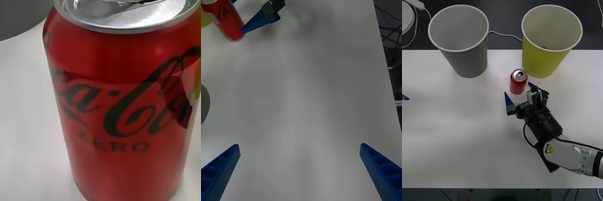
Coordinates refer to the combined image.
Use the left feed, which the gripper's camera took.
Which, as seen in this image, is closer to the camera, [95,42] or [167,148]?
[95,42]

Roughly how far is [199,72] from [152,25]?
0.100 feet

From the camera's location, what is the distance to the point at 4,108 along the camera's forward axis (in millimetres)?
236

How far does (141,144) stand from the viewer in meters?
0.123

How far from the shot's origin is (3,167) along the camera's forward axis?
0.202 metres

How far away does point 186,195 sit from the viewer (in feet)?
0.604

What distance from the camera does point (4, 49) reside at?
288 mm

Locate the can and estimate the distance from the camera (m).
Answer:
(127, 86), 0.100 m

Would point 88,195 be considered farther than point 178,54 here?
Yes

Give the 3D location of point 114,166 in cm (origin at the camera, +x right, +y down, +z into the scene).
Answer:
(0.6, 2.7, 13.6)

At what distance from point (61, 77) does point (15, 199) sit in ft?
0.346

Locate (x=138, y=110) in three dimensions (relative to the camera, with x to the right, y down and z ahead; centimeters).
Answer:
(1.3, 0.3, 10.8)

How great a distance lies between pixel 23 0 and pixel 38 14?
28mm

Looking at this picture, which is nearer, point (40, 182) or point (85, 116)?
point (85, 116)

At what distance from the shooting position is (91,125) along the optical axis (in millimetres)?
119

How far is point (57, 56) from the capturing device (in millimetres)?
106

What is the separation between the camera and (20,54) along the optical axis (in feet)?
0.925
